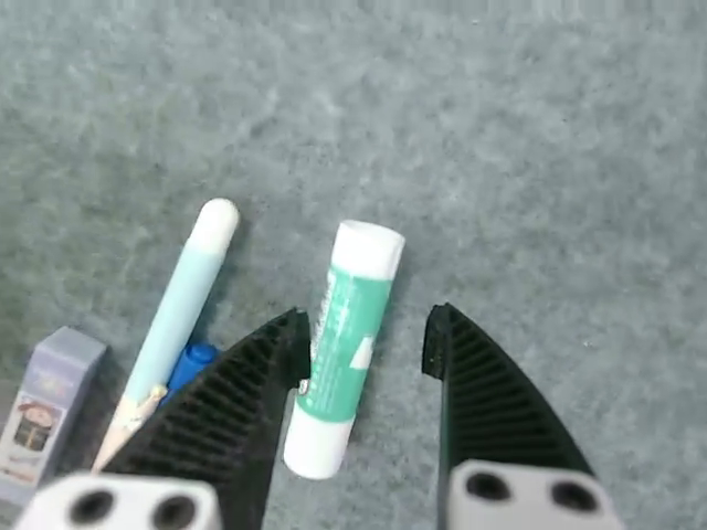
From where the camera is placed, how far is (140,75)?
14.1 cm

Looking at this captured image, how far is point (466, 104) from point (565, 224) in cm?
4.7

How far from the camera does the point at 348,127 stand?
0.476 ft

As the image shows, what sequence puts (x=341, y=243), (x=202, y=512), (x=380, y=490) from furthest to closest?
1. (x=380, y=490)
2. (x=341, y=243)
3. (x=202, y=512)

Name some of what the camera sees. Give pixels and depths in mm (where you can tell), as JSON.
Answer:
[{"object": "grey table", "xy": [530, 133], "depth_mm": 146}, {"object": "pale blue pen", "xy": [177, 309], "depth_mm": 150}, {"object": "dark blue pen", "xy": [194, 362]}, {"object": "small printed box", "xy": [44, 402], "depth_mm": 152}]

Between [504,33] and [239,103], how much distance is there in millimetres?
76

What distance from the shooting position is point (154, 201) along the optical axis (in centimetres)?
15.0

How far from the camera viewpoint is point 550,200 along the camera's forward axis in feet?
0.495

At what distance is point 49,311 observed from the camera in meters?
0.161

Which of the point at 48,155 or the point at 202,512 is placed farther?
the point at 48,155

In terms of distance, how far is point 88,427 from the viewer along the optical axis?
173mm

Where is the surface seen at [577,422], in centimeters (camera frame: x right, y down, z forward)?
(7.8, 5.5, 17.1)

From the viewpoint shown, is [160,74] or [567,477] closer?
[567,477]

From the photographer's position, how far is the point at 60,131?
5.72 inches

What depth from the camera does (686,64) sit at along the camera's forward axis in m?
0.141

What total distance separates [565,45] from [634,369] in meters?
0.105

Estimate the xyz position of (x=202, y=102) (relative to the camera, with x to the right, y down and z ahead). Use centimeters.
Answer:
(-4.1, -4.5, 14.3)

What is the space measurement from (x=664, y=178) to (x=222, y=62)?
0.436 feet
